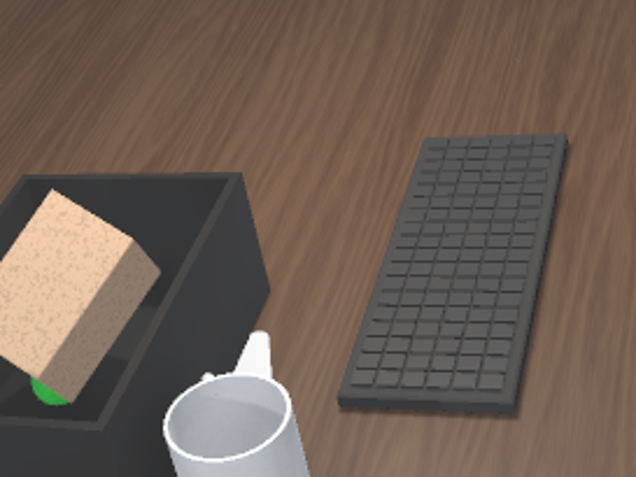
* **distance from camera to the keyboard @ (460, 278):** 114.2 centimeters
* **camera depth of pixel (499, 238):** 117.7 centimeters
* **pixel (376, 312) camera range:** 112.5 centimeters
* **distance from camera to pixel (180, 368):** 102.0 centimeters
